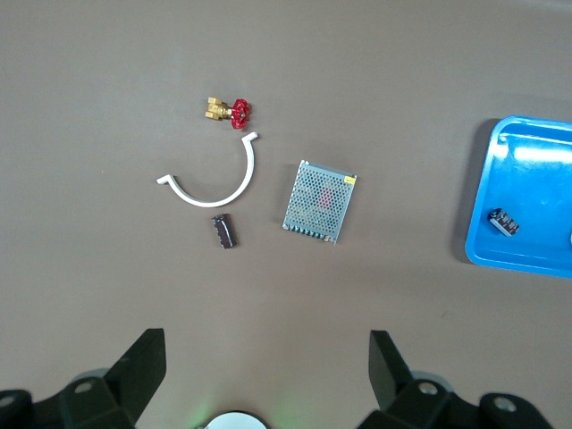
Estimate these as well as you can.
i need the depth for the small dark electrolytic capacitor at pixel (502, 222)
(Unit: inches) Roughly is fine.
24
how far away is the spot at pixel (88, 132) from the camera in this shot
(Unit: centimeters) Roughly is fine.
63
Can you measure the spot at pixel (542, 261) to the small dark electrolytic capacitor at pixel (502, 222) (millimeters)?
116
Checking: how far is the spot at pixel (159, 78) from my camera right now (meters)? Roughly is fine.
0.62
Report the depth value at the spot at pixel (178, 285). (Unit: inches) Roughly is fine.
27
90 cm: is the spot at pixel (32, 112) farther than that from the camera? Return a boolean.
false
